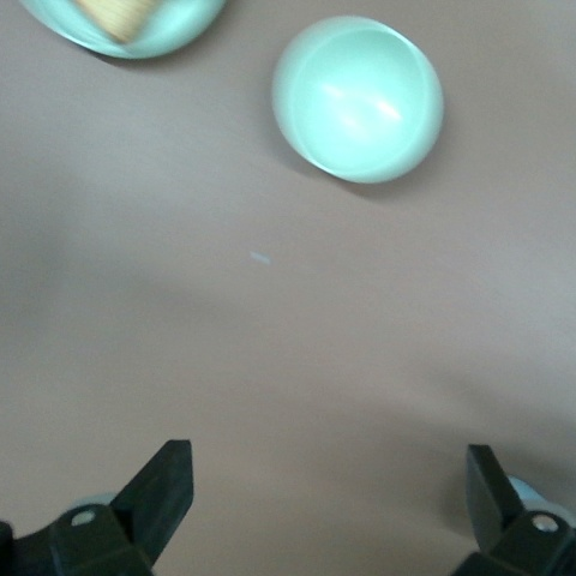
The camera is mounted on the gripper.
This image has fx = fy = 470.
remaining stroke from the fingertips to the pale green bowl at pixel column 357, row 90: 30.6 cm
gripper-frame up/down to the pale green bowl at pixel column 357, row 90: 23.2 cm up
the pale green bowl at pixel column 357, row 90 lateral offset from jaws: 0.8 cm to the right
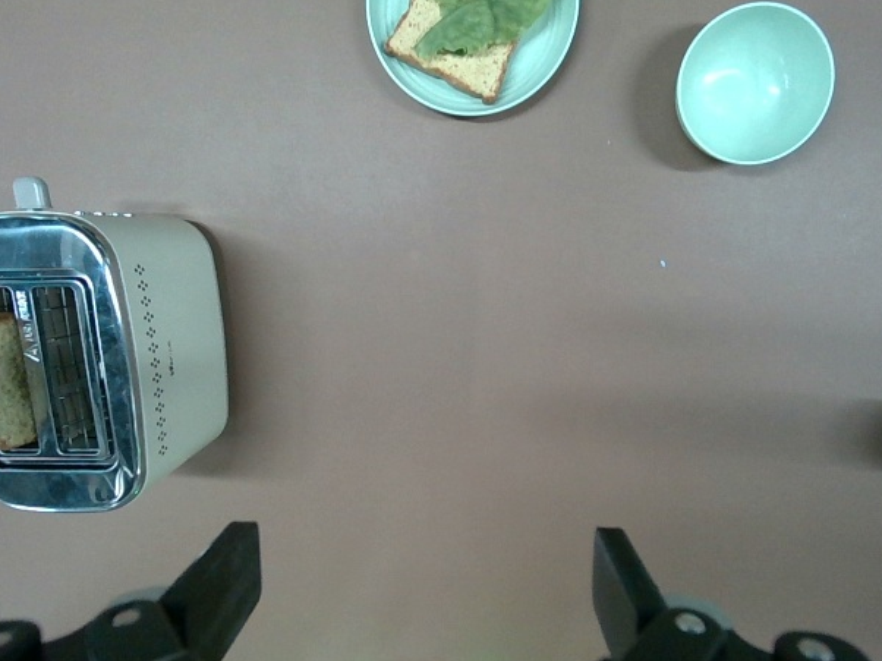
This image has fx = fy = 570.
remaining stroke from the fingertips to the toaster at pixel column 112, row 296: 28.4 cm
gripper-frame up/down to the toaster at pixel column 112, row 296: 7.4 cm up
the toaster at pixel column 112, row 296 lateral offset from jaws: 26.5 cm to the left
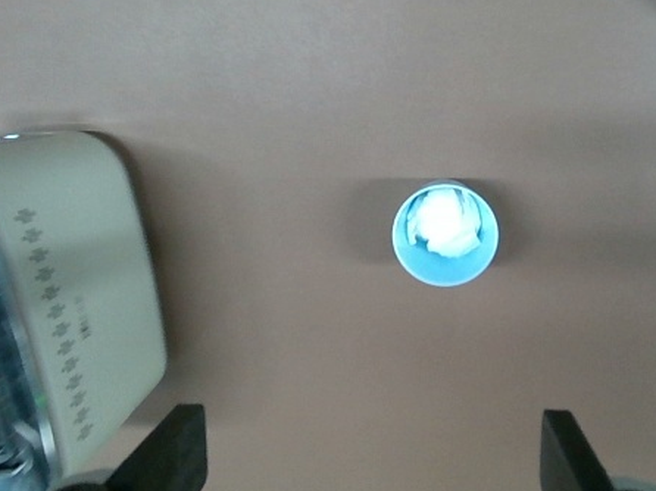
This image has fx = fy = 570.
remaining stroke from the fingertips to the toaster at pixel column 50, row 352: 20.2 cm
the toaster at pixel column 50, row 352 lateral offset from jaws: 22.5 cm to the left
